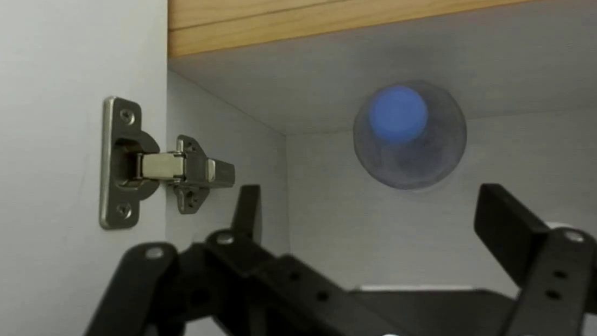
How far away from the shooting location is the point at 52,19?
16.2cm

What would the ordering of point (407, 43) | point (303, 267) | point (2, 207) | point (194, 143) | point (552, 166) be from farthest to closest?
point (552, 166) → point (194, 143) → point (407, 43) → point (2, 207) → point (303, 267)

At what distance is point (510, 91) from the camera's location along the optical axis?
33.7cm

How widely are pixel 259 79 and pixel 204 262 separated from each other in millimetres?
188

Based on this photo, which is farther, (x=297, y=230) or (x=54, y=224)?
(x=297, y=230)

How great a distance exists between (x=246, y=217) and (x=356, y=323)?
0.209 feet

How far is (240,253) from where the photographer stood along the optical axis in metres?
0.109

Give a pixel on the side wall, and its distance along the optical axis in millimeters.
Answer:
(258, 155), 399 millimeters

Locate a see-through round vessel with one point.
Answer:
(420, 147)

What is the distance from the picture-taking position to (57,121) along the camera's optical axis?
16.1 centimetres

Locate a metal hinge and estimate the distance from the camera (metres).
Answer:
(164,166), 0.209 metres

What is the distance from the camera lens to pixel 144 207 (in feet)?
0.662

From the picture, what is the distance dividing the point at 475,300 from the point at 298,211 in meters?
0.398

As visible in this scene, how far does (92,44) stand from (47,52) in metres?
0.024

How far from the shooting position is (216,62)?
243 millimetres

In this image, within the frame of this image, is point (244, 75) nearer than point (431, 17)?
No

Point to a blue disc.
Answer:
(397,115)

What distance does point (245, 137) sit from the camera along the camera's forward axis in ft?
1.205

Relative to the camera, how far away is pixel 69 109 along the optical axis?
16.7cm

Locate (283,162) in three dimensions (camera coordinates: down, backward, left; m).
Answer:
(-0.006, -0.479, 0.018)

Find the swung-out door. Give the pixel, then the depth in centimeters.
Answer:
(27, 128), 14.9 centimeters

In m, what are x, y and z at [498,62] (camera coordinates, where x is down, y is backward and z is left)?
(-0.071, -0.265, -0.133)
